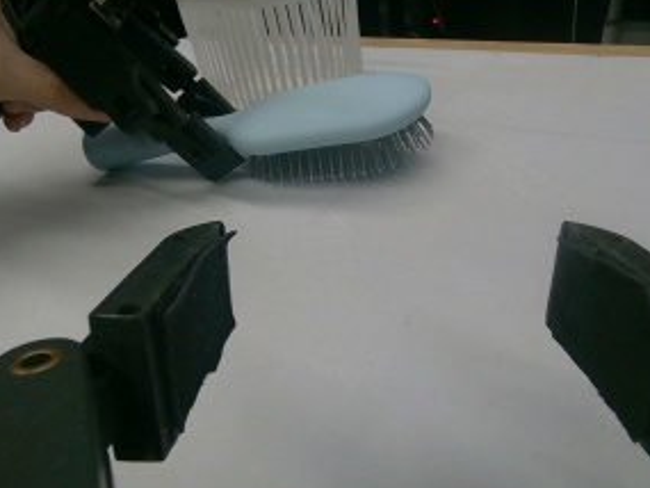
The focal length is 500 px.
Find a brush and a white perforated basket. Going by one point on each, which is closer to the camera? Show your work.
Brush: pixel (336, 131), depth ≈ 24.0 cm
White perforated basket: pixel (267, 17), depth ≈ 30.7 cm
Compare the depths: 24.0 < 30.7
Closer: brush
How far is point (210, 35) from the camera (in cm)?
33.0
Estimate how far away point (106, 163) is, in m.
0.316
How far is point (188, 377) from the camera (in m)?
0.078
